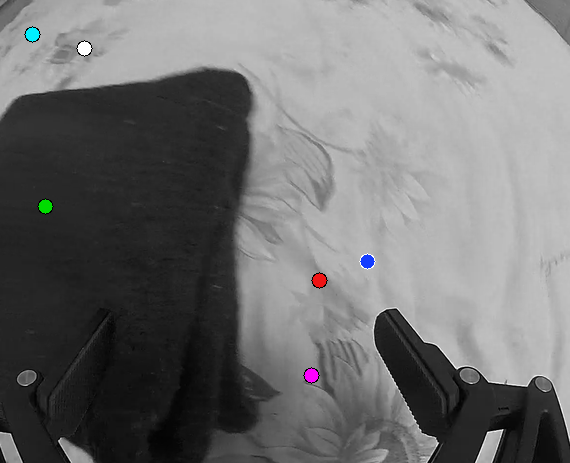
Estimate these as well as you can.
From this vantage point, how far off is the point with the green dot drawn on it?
13.2cm
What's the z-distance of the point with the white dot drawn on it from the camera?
31.6cm
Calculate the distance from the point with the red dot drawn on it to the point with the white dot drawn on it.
45.4cm
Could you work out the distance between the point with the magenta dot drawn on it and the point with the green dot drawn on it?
18.3cm
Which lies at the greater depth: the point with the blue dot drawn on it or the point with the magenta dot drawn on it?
The point with the blue dot drawn on it
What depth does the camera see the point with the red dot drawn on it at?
18.6cm
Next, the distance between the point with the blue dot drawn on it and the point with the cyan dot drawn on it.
82.0cm
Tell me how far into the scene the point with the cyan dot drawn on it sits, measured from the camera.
40.3cm
